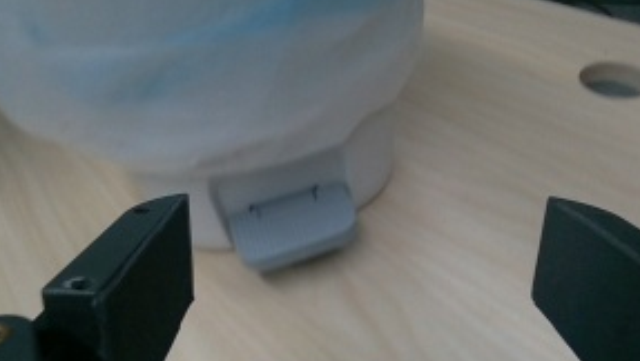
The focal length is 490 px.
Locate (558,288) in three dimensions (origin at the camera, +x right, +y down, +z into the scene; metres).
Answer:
(0.045, 0.020, 0.090)

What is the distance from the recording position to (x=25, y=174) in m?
0.376

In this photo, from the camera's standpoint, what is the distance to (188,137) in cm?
22.2

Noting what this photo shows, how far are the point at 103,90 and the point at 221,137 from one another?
53 mm

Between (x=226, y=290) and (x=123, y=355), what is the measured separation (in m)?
0.211

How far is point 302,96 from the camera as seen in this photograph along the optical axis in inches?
8.84

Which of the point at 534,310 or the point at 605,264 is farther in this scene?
the point at 534,310

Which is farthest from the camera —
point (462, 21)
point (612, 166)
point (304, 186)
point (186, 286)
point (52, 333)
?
point (462, 21)

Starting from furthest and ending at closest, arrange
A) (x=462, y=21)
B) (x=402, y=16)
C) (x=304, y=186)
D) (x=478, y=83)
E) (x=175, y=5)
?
1. (x=462, y=21)
2. (x=478, y=83)
3. (x=304, y=186)
4. (x=402, y=16)
5. (x=175, y=5)

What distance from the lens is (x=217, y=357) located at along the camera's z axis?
0.245m

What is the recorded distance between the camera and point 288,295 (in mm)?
266

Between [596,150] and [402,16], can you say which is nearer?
[402,16]

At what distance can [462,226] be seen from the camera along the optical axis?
11.16 inches

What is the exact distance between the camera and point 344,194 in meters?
0.272

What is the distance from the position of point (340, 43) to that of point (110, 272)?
172 mm

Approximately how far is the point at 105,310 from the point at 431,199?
10.11 inches

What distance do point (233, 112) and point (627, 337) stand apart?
175 millimetres

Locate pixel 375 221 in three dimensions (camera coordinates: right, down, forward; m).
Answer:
(0.034, 0.025, 0.294)

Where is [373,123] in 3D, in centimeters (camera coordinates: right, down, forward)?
(3.1, -3.3, 27.9)

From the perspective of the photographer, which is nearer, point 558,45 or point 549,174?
point 549,174

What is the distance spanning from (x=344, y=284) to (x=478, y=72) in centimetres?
22.1

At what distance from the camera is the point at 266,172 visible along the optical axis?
265mm

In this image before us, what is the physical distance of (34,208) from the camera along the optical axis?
0.346 m
